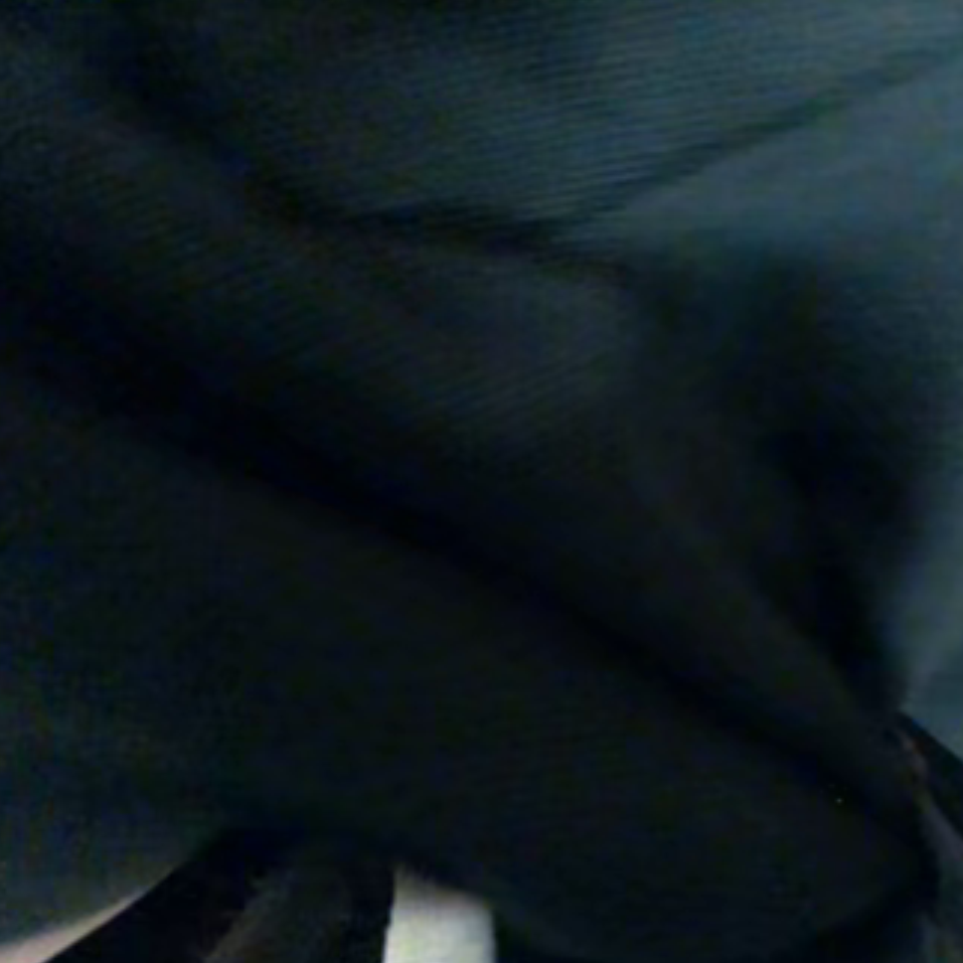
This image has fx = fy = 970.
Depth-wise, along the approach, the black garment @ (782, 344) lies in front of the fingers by 2.9 cm.
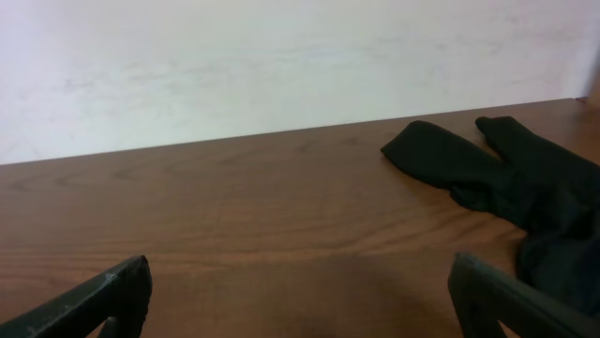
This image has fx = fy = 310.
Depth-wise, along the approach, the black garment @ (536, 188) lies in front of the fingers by 21.2 cm.
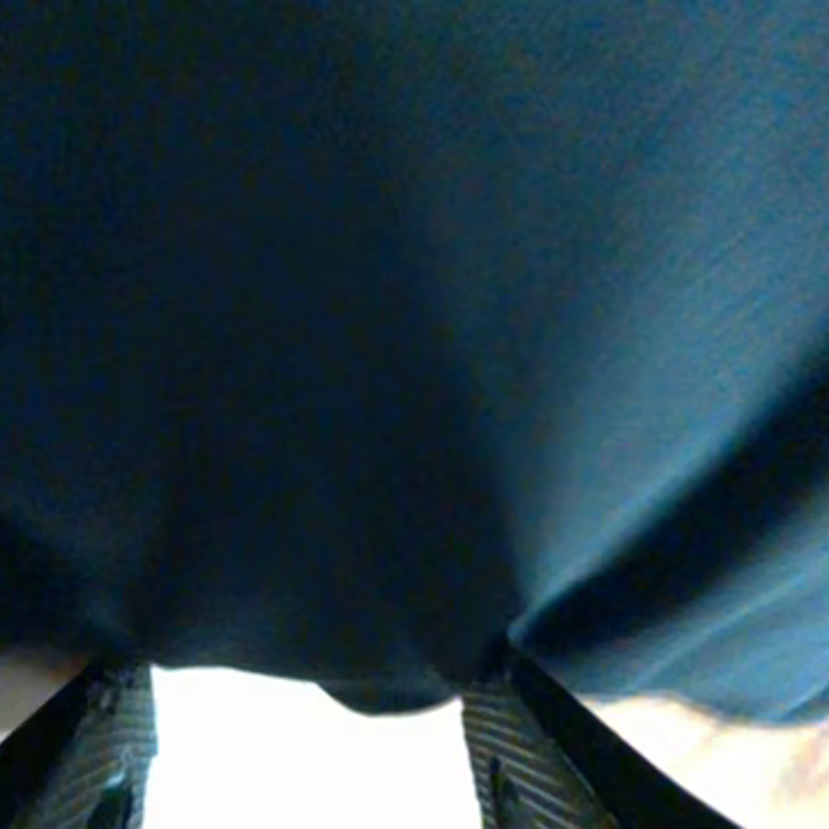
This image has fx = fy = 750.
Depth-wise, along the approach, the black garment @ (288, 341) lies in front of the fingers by 1.4 cm.
